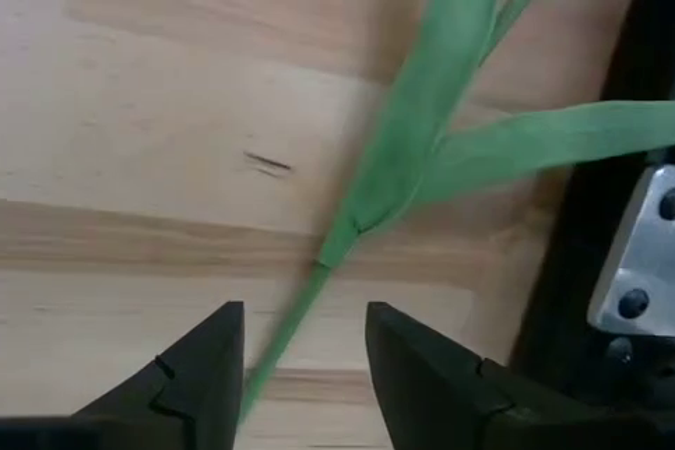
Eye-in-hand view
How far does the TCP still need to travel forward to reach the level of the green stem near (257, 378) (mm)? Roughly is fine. 32 mm
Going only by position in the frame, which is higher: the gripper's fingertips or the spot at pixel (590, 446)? The gripper's fingertips
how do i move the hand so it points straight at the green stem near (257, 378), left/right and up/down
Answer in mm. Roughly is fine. Left: 16 mm; down: 39 mm
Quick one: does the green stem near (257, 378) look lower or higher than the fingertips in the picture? Lower
